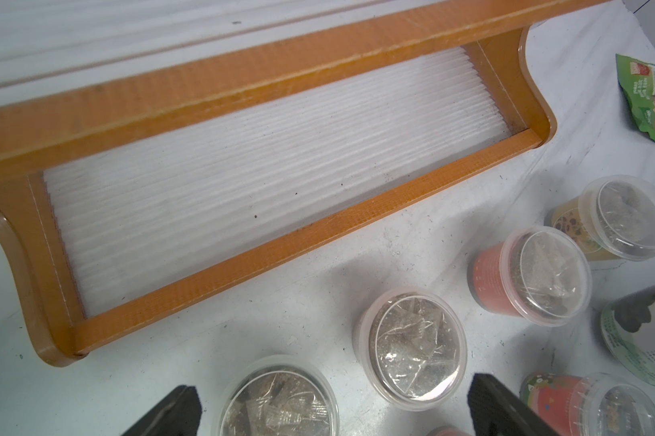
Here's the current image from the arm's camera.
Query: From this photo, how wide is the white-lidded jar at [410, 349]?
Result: About 3.1 inches
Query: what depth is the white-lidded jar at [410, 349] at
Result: About 7.6 inches
